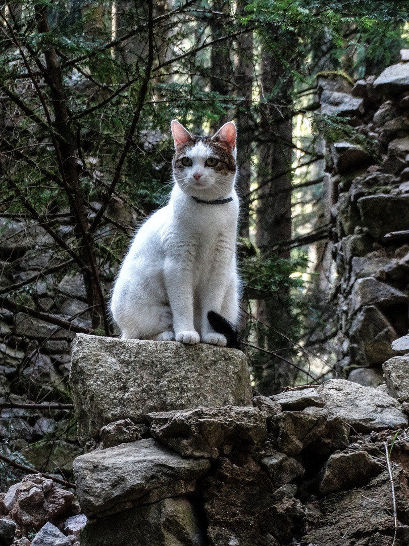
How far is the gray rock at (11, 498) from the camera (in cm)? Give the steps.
Edges: (19, 482), (8, 510)
Actual size: about 16.6 cm
Apparent size = sqrt((19 - 8)^2 + (510 - 482)^2) = 30 px
Focal length: about 500 px
Distance = focal length * actual size / apparent size = 500 * 16.6 / 30 = 276.7 cm
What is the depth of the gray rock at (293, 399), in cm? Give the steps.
Edges: (271, 400), (318, 393)
Actual size: about 24.3 cm
Apparent size = sqrt((318 - 271)^2 + (400 - 393)^2) = 48 px
Distance = focal length * actual size / apparent size = 500 * 24.3 / 48 = 253.1 cm
